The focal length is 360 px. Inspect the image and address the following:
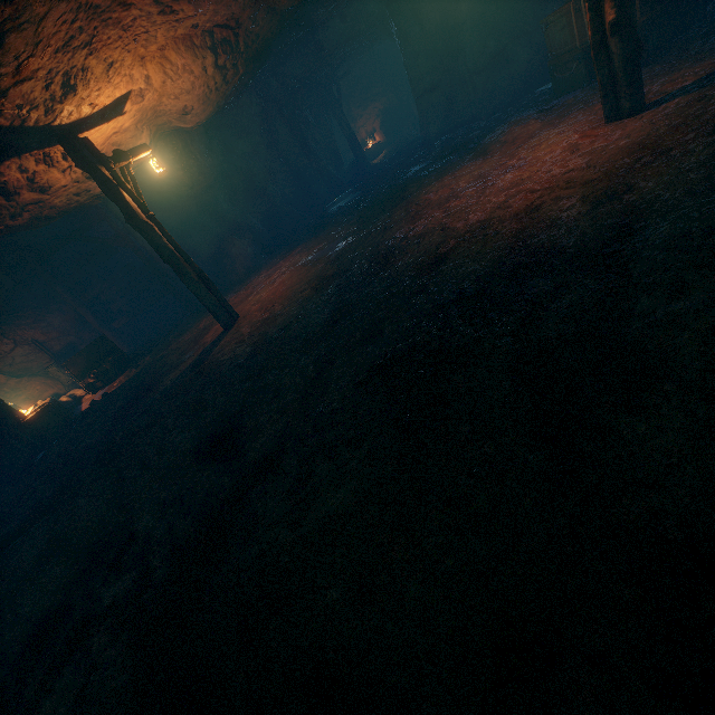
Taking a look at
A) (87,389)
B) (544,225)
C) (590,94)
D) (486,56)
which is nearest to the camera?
(544,225)

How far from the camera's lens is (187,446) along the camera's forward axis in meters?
5.06

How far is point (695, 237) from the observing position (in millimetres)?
2922

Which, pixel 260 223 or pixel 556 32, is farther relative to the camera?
pixel 260 223

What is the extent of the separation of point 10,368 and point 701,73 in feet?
65.7

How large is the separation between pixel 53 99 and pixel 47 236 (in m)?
8.69

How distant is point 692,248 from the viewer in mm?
2852

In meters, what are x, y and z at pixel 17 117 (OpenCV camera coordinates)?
(-5.33, -3.75, 5.60)

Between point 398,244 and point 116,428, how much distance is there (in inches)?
273

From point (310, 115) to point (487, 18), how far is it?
27.1 feet

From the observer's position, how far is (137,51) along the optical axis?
715 cm

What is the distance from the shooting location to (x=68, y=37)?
17.3ft

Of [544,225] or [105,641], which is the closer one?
[105,641]

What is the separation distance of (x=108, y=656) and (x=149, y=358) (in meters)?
9.95

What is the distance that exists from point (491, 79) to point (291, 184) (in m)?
9.02

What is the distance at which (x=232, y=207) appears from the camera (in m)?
14.7

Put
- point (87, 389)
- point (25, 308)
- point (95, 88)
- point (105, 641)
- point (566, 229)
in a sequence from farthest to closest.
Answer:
point (25, 308) → point (87, 389) → point (95, 88) → point (566, 229) → point (105, 641)

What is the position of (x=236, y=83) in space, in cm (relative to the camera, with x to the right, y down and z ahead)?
(-339, -767, 1000)

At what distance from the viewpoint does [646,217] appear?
144 inches

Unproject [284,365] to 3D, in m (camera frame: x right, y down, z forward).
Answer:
(-1.12, 0.13, 5.47)

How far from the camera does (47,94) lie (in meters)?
5.65

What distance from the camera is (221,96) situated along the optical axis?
32.7 ft

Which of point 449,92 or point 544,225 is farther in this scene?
point 449,92
